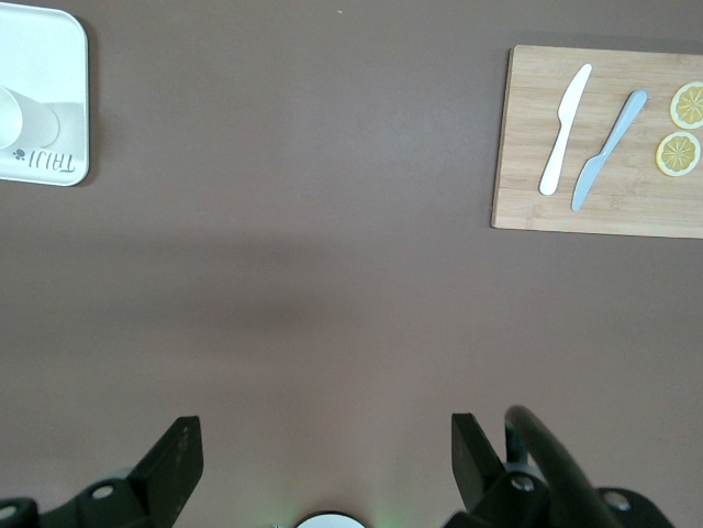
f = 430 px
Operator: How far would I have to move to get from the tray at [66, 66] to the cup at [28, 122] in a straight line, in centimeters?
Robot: 10.4 centimeters or so.
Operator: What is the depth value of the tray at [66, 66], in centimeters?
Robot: Around 55.3 centimeters.
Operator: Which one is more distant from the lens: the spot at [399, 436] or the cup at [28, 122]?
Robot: Probably the spot at [399, 436].
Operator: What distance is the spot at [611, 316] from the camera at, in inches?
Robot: I'd say 24.8 inches.
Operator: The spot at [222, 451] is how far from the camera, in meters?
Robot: Around 0.664 meters.
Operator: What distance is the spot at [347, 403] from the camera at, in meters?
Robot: I'd estimate 0.651 meters.
